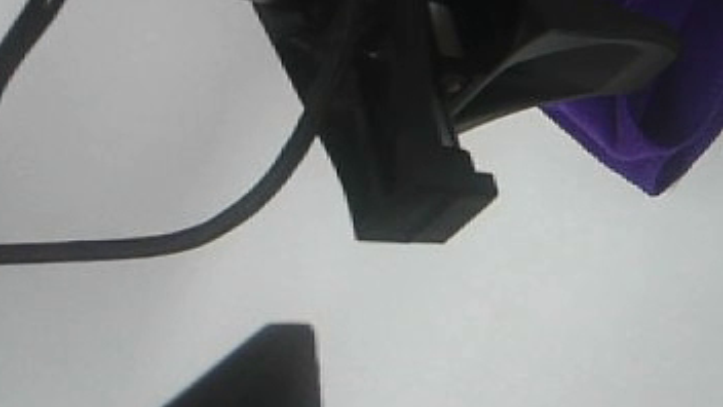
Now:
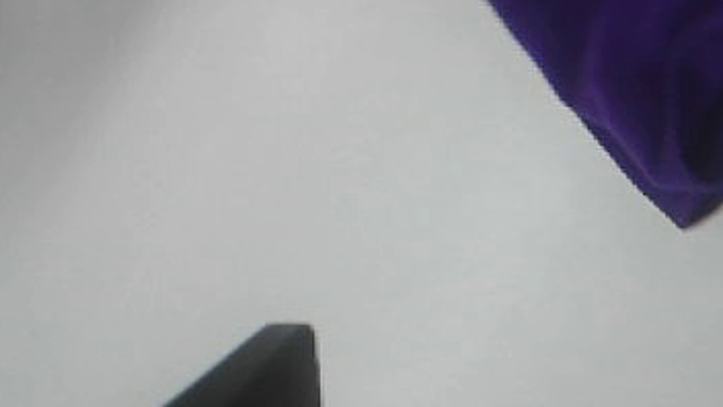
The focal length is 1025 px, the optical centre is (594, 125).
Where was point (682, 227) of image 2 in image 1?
[652, 194]
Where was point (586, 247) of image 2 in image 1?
[562, 229]
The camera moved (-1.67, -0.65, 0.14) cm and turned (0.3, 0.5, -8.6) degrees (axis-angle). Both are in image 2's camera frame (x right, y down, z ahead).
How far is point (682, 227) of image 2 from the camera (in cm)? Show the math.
Match in image 1: (652, 194)
Lens distortion: small
With the camera's turn undone = (652, 194) rotated by (-0.3, -0.5, 8.6) degrees = (632, 207)
Disparity in x = 632 − 682 = -50 px
Pixels from centre = 632 − 594 = 38 px
Depth = (focal length × move right − pixels from centre × move ahead) / disparity = (1025 × (-1.67) − 38 × 0.14) / (-50) = (-1711.75 − 5.32) / (-50) = -1717.07 / (-50) = 34.3 cm
